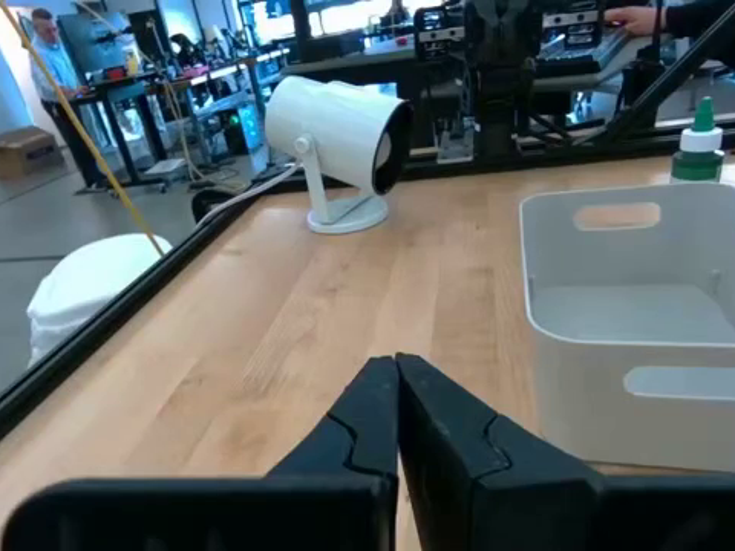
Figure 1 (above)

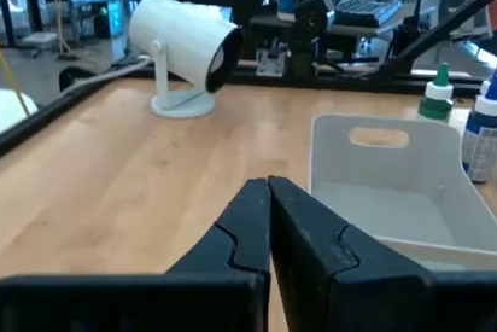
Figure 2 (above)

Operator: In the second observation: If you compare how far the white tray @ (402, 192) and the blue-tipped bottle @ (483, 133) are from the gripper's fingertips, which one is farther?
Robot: The blue-tipped bottle.
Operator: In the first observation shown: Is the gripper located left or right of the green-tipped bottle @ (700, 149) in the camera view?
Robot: Left.
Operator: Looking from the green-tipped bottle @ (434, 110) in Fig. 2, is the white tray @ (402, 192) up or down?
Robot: Down.
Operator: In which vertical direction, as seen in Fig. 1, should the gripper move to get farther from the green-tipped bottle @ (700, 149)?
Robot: Down.
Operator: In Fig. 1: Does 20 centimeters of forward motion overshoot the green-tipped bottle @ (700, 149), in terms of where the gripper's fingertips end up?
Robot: No.
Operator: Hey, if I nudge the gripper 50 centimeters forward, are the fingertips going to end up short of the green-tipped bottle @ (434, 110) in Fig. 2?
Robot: No.
